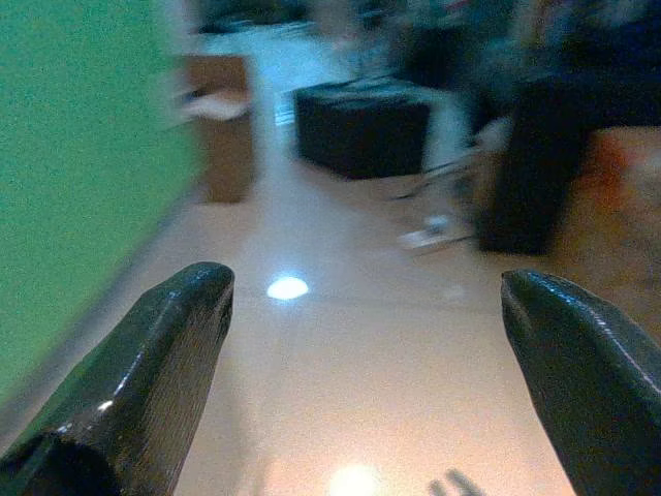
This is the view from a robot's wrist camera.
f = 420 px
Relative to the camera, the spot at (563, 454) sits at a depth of 7.8 centimetres.
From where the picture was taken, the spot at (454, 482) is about 79.4 centimetres away.
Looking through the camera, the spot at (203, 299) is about 8.2 centimetres away.
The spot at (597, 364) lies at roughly 6.9 centimetres from the camera.
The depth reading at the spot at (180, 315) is 7.4 centimetres.
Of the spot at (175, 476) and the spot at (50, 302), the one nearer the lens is the spot at (175, 476).
